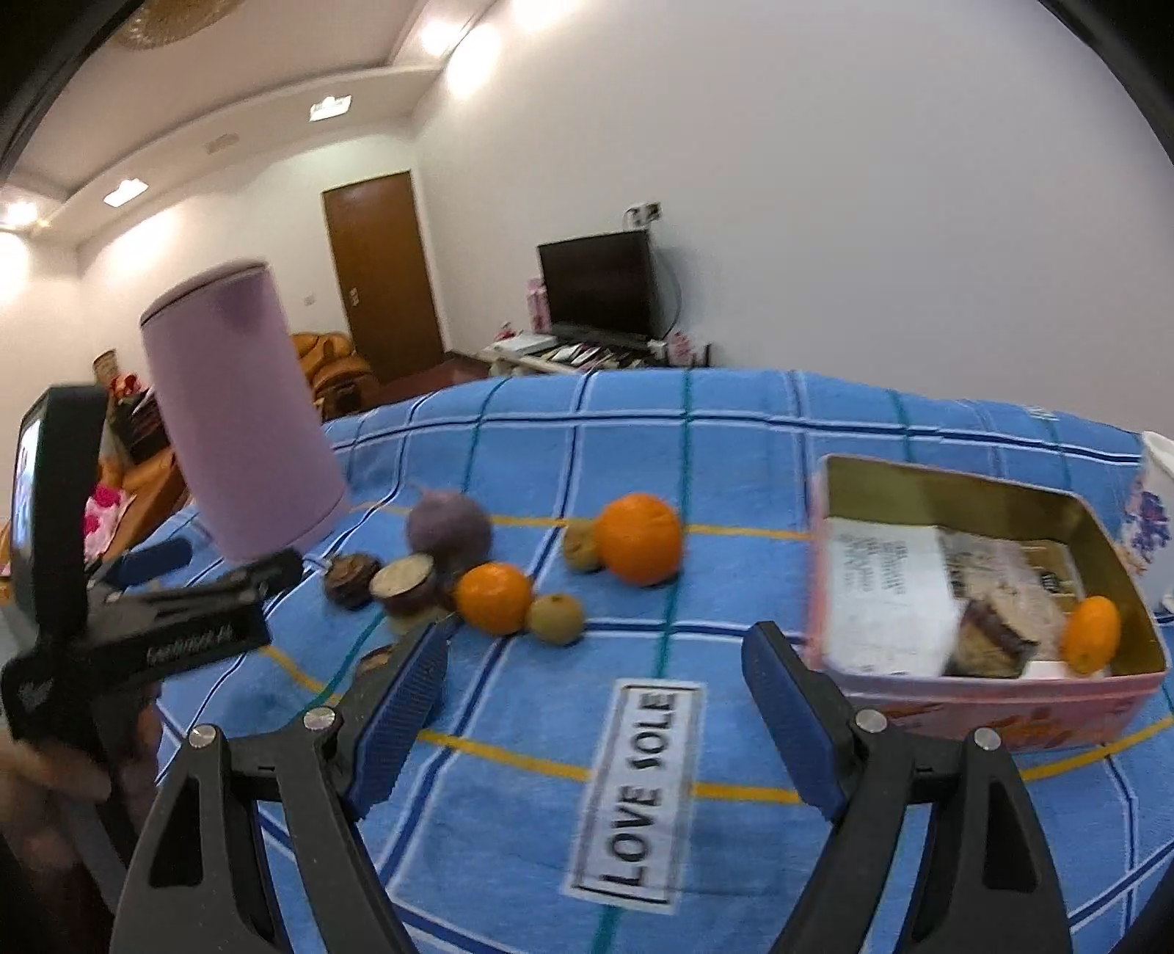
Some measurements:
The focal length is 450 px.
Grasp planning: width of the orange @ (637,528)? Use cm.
Just about 4.4 centimetres.

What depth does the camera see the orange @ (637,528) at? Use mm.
Roughly 219 millimetres.

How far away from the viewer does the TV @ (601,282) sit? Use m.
It's roughly 1.753 metres from the lens.

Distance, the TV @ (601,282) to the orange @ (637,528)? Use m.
Estimated: 1.809 metres.

